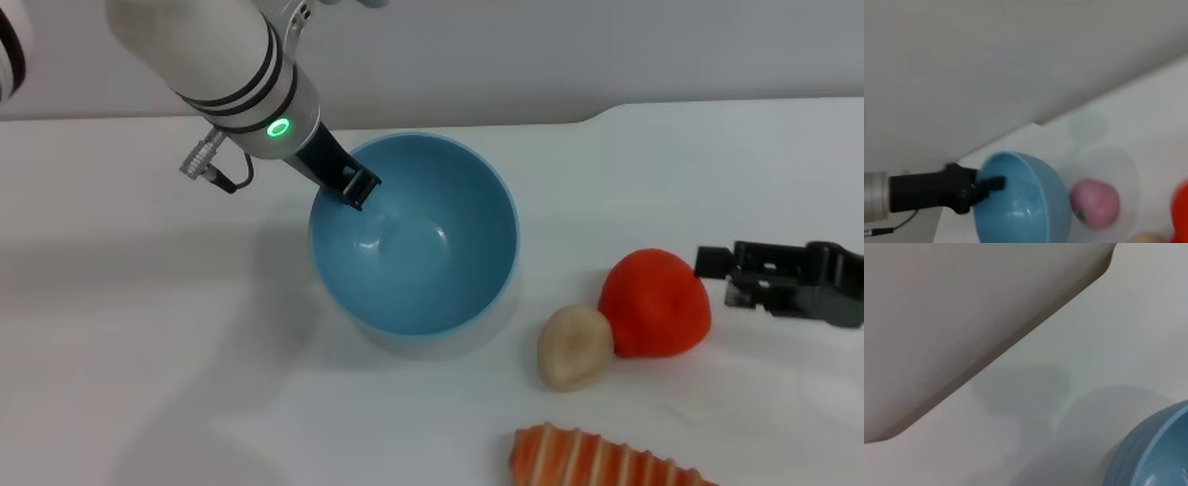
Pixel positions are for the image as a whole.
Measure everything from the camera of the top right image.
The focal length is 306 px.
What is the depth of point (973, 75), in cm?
57.1
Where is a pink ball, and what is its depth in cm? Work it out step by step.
Position in the image: (1095, 203)
Edges: (1094, 179), (1094, 229)
Size in pixels = 229 − 179 = 50 px
Physical size ≈ 5.9 cm
Distance from the camera = focal length × physical size / size in pixels = 306 × 5.9 / 50 = 36.1 cm
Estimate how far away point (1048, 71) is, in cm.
52.8
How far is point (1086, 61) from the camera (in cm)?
49.3
